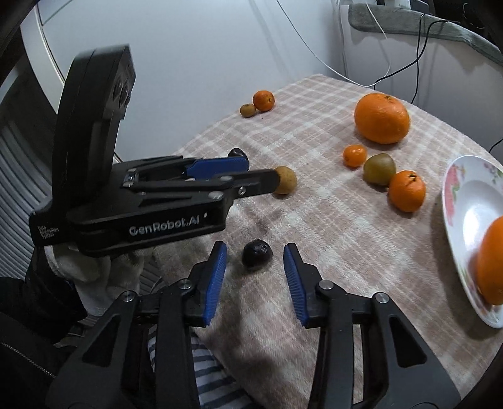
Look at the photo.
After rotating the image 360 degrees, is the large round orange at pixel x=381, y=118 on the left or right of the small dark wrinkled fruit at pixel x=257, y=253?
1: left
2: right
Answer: 2
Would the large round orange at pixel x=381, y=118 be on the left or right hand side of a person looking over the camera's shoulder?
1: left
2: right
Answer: 2
